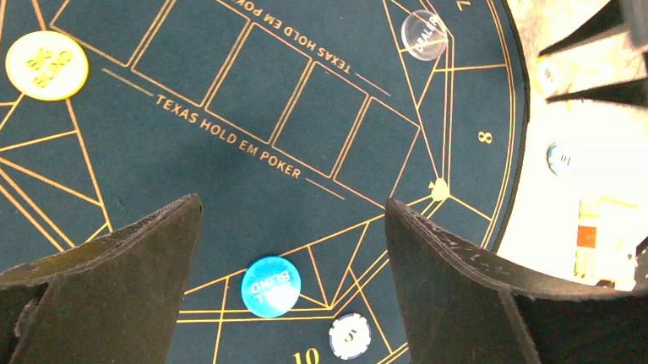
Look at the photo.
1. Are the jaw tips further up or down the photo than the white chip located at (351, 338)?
up
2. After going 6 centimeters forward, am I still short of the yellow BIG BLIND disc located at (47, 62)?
yes
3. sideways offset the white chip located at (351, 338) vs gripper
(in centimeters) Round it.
right: 5
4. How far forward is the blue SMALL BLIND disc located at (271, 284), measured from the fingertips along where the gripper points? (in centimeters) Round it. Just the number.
3
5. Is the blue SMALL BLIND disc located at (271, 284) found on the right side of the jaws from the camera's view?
no
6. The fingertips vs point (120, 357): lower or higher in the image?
higher
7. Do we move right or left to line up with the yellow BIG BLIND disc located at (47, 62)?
left
